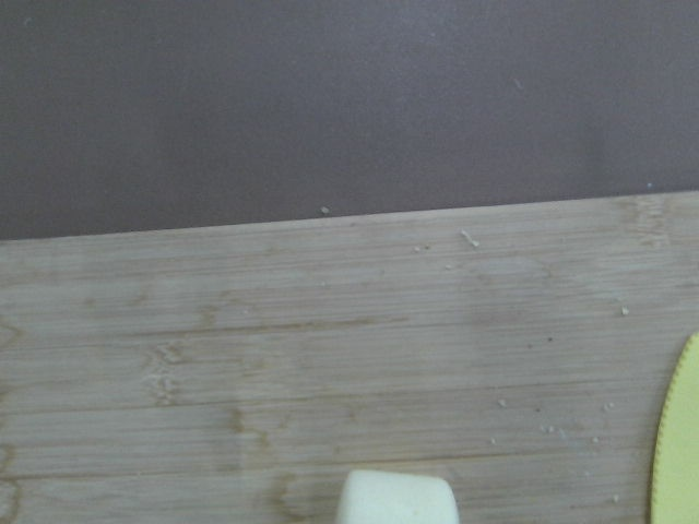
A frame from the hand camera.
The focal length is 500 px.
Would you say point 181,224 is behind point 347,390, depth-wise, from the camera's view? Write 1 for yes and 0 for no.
1
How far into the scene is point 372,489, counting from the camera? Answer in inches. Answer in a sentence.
The camera is 5.9 inches from point 372,489.
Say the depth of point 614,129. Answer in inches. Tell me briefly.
7.9 inches.
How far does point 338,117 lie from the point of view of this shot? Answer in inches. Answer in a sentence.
I'd estimate 8.1 inches.
